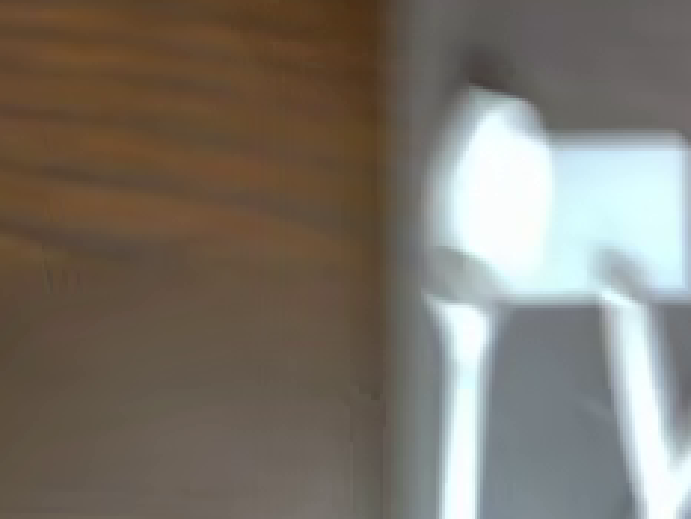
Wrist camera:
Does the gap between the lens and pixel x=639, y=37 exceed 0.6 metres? no
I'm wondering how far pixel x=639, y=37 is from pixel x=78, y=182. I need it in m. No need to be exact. about 0.16 metres
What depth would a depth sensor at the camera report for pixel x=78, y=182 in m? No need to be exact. about 0.27 metres
